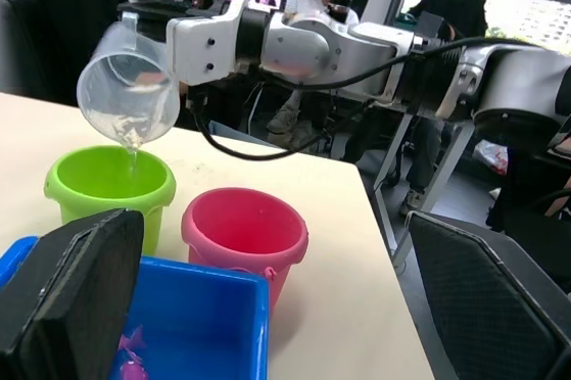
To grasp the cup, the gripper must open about 8cm.
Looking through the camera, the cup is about 34cm away.
